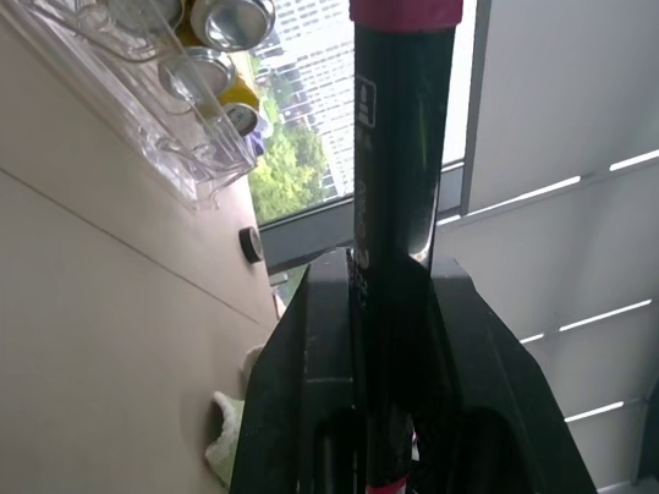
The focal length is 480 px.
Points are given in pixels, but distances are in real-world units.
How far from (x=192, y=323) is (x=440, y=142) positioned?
0.353m

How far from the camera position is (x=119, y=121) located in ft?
1.187

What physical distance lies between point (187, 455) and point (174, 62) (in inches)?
10.76

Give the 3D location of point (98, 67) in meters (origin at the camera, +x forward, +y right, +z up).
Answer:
(0.341, -0.163, 0.127)

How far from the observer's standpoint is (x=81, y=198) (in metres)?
0.289

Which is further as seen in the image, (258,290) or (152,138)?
(258,290)

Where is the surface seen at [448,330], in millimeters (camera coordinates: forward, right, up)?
(66, 16, -12)

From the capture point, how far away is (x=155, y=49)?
0.350m

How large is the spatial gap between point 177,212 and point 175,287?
0.080 meters

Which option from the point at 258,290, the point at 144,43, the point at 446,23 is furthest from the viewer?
the point at 258,290

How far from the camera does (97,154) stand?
322 mm

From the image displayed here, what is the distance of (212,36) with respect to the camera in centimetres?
34.2

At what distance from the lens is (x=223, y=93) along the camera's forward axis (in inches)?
16.01

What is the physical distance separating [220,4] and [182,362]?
0.250m

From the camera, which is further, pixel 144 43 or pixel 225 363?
pixel 225 363

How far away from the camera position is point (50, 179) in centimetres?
26.6

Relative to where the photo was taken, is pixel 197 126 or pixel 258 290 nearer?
pixel 197 126

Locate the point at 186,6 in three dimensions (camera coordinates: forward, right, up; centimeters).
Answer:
(33.2, -9.8, 16.6)

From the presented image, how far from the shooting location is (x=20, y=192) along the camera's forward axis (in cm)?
23.8

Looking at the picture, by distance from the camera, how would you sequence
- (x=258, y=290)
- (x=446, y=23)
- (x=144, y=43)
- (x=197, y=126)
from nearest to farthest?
(x=446, y=23), (x=144, y=43), (x=197, y=126), (x=258, y=290)

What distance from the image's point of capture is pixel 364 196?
7.0cm

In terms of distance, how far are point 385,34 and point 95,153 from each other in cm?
30.8

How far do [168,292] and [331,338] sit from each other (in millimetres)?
321
